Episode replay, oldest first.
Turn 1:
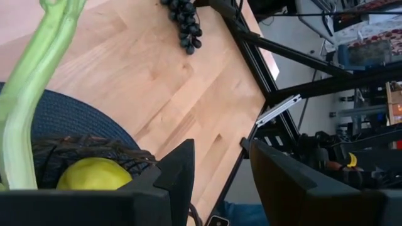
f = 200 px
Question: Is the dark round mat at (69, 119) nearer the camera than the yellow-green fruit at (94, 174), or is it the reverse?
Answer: The yellow-green fruit.

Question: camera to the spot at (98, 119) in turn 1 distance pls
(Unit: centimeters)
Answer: ~28.8 cm.

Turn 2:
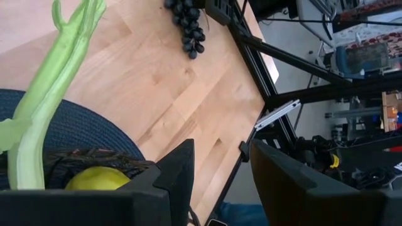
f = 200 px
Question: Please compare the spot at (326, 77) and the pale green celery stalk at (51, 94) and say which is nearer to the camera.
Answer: The pale green celery stalk at (51, 94).

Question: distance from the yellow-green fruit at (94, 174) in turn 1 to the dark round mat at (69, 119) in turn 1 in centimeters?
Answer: ~11.1 cm.

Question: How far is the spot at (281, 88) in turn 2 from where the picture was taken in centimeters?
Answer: ~295.7 cm.

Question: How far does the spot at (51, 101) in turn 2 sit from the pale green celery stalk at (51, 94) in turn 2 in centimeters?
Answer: ~0.5 cm.

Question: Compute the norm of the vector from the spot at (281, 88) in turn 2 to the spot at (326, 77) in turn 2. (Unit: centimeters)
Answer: ~259.4 cm.

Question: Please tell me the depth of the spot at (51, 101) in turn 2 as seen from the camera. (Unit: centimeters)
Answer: ~12.8 cm.

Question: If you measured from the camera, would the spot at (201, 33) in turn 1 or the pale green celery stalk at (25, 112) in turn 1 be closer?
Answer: The pale green celery stalk at (25, 112) in turn 1.

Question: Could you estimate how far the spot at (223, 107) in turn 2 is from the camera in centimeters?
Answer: ~50.4 cm.

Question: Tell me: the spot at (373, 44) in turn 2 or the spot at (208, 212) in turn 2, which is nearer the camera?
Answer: The spot at (208, 212) in turn 2.

